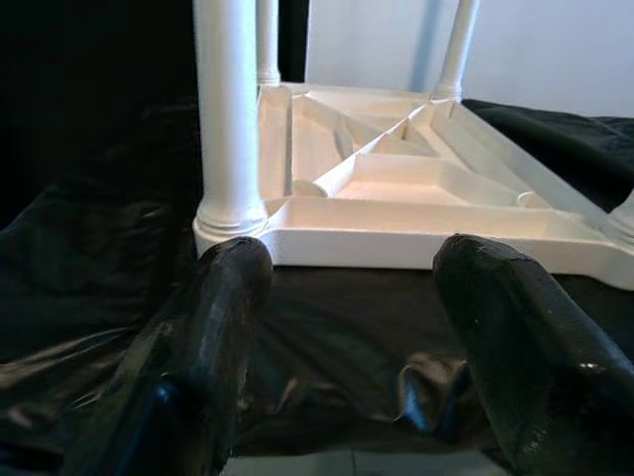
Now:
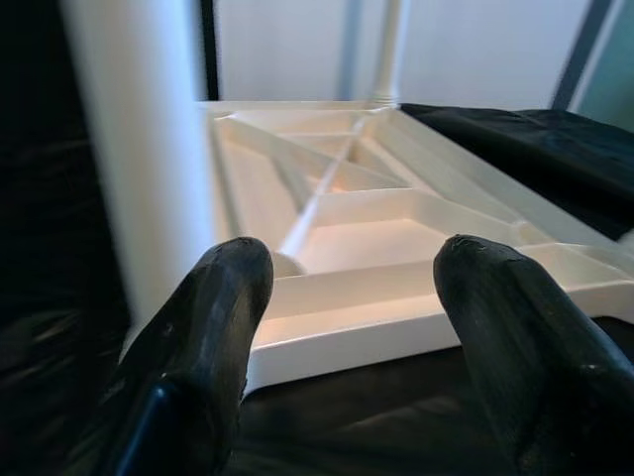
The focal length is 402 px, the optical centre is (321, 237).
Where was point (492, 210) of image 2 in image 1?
[510, 184]
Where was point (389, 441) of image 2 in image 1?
[358, 303]
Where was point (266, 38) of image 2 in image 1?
[350, 33]
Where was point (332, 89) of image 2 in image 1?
[405, 83]
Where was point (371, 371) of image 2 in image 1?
[361, 267]
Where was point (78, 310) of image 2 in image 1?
[170, 205]
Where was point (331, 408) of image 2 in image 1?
[324, 280]
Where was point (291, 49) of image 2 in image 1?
[372, 44]
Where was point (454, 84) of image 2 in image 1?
[528, 86]
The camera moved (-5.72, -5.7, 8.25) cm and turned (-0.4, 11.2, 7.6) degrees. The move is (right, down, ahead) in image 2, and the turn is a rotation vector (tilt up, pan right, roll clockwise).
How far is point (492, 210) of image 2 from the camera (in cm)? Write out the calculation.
In image 1: (510, 184)
Lens distortion: small
Without the rotation = (510, 184) rotated by (0.4, -11.2, -7.6) degrees = (413, 167)
Parallax in x = 413 - 492 = -79 px
Pixels from centre = 413 - 321 = 92 px
Depth = (focal length · move right - pixels from centre · move ahead) / parallax = (402 · (-5.72) - 92 · 8.25) / (-79) = (-2299.44 - 759) / (-79) = -3058.44 / (-79) = 38.7 cm
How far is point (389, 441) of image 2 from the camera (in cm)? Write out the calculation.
In image 1: (358, 303)
Lens distortion: small
Without the rotation = (358, 303) rotated by (0.4, -11.2, -7.6) degrees = (288, 300)
Parallax in y = 300 - 441 = -141 px
Pixels from centre = 300 - 237 = 63 px
Depth = (focal length · move down - pixels from centre · move ahead) / parallax = (402 · (-5.7) - 63 · 8.25) / (-141) = (-2291.4 - 519.75) / (-141) = -2811.15 / (-141) = 19.9 cm
